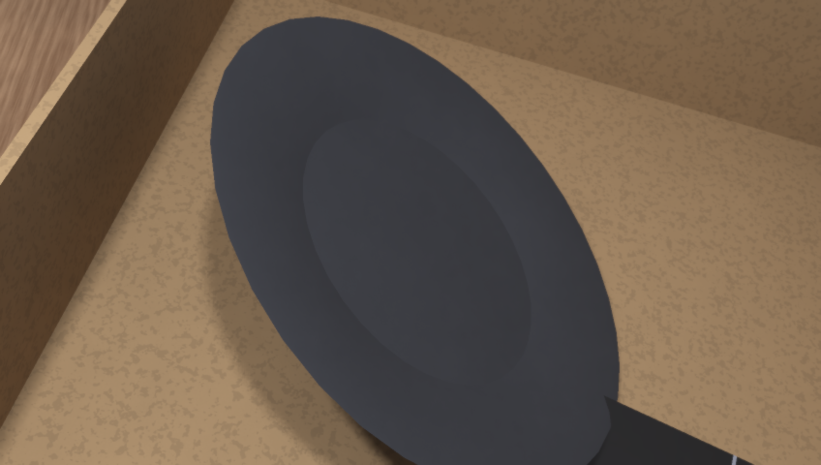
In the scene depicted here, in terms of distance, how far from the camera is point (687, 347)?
1.594 ft

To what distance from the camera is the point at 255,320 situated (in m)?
0.440

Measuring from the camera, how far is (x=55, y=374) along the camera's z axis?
1.315 feet

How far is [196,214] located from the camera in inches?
18.60

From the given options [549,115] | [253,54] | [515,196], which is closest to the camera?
[253,54]

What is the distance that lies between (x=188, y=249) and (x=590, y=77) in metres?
0.289

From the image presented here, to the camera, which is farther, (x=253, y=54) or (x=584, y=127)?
(x=584, y=127)

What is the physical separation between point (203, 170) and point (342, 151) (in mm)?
104

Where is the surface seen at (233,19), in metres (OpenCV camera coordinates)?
(-0.105, -0.127, 0.575)

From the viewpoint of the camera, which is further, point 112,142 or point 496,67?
point 496,67

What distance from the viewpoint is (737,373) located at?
0.482m

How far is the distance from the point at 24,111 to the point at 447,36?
25.7 centimetres

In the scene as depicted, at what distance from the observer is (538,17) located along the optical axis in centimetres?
58.8

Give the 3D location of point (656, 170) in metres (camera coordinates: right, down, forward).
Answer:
(0.145, -0.036, 0.570)

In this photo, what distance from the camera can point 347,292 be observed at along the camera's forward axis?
37.7 centimetres

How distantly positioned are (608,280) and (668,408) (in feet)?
0.251

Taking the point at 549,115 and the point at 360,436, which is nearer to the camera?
the point at 360,436

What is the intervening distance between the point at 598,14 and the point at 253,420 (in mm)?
326

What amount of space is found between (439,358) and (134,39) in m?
0.186

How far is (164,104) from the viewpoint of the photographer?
1.608ft

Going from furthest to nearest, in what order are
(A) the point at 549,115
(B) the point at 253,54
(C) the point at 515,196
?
(A) the point at 549,115, (C) the point at 515,196, (B) the point at 253,54

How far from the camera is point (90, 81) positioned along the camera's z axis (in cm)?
36.9

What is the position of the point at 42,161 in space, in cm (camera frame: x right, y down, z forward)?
(-13.1, -2.5, 34.2)
